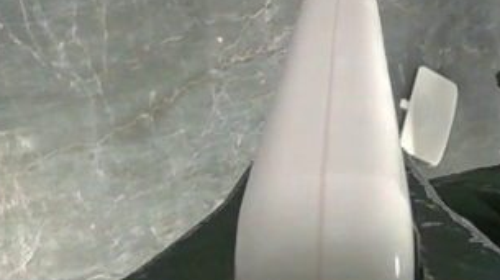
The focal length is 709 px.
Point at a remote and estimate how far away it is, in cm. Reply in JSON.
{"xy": [333, 69], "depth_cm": 10.7}
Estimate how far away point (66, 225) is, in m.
0.26
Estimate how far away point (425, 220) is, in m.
0.10
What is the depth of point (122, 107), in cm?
27.4
